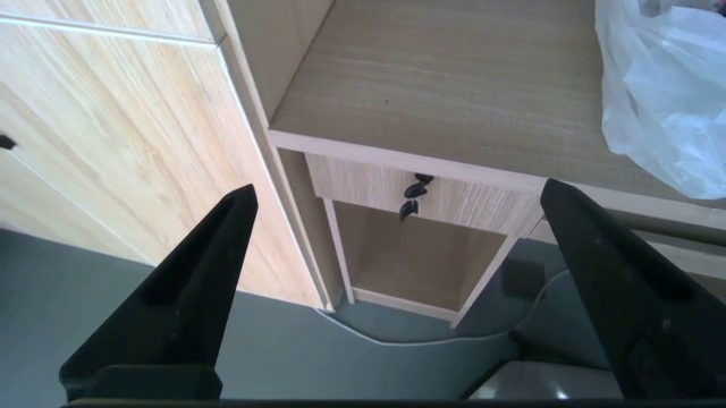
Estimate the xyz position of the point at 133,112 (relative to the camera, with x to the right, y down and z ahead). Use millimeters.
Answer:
(-254, -109, 405)

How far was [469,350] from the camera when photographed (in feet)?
3.096

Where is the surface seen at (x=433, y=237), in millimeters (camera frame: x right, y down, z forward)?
(185, 69, 985)

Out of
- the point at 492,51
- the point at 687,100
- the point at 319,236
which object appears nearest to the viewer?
the point at 687,100

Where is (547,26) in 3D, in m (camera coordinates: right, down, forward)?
(0.241, -0.244, 0.485)

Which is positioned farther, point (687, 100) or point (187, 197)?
point (187, 197)

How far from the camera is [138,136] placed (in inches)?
17.48

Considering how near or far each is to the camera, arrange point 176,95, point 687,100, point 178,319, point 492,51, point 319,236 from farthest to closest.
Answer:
point 319,236
point 492,51
point 176,95
point 687,100
point 178,319

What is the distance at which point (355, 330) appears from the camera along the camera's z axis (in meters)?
0.987

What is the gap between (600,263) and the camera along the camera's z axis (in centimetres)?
9.8

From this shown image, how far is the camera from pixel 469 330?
96.9 cm

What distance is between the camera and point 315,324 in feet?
3.283

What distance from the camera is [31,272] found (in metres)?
1.149

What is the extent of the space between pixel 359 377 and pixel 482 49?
793mm

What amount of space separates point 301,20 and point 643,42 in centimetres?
34.8

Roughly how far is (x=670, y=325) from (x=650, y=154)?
13.25 inches

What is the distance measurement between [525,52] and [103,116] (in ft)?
1.667

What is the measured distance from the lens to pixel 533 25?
487 mm

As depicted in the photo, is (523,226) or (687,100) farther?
(523,226)

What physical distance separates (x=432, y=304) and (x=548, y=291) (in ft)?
1.168

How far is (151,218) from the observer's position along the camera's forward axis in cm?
65.8

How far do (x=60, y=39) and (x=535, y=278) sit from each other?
1.083 metres

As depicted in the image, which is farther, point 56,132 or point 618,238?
point 56,132
